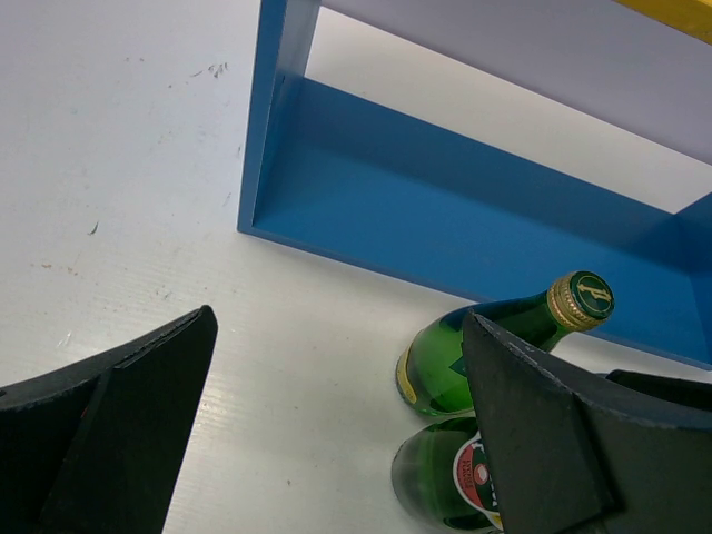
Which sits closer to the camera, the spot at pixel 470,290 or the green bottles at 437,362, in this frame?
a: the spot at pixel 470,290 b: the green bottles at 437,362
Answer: b
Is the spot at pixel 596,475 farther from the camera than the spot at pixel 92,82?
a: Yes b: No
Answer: b
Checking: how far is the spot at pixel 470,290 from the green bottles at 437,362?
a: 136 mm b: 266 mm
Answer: a
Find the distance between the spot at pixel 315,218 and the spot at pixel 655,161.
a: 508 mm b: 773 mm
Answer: a
